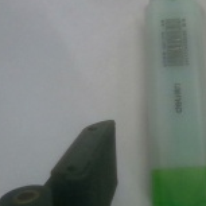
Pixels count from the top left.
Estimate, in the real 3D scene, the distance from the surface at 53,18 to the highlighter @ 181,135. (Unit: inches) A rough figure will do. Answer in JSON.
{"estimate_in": 4}
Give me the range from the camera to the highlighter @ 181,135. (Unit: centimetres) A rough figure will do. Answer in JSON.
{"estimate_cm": 11}
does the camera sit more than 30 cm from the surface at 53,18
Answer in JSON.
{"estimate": false}
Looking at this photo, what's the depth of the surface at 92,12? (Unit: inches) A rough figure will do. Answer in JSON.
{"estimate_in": 6}
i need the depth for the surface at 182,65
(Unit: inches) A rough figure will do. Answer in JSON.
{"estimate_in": 5}
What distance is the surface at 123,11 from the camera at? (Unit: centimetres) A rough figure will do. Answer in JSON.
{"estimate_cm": 15}
